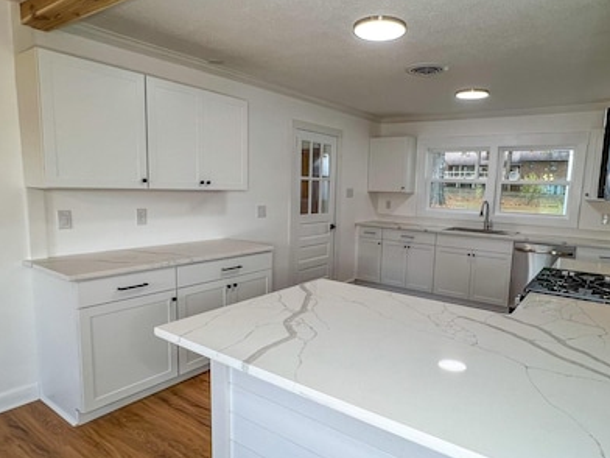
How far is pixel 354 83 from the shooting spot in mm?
3766

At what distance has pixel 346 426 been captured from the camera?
126cm

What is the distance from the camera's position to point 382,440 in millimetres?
1176

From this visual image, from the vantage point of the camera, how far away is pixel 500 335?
4.58 ft

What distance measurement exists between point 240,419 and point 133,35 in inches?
99.7

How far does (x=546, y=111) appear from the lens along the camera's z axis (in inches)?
174

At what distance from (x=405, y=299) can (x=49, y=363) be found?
2.22m

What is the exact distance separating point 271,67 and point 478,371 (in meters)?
2.93

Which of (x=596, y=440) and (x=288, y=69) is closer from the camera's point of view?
(x=596, y=440)

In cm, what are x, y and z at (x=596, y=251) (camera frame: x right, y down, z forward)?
(284, 22, 381)

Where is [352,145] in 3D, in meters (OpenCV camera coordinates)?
(0.62, -1.02, 5.22)

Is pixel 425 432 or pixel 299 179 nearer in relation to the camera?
pixel 425 432

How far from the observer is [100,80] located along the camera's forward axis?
103 inches

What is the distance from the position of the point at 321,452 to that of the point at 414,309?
682mm

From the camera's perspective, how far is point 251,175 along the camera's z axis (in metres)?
4.02

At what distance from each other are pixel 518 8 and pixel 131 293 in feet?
8.67

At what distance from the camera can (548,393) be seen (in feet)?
3.30

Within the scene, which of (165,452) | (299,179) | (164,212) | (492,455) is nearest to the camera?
(492,455)

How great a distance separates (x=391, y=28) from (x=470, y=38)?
57 centimetres

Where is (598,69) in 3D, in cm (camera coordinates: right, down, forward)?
(218, -118, 296)

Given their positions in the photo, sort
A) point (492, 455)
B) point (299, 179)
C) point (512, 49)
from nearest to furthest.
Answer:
point (492, 455)
point (512, 49)
point (299, 179)

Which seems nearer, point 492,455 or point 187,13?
point 492,455

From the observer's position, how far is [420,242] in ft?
16.2
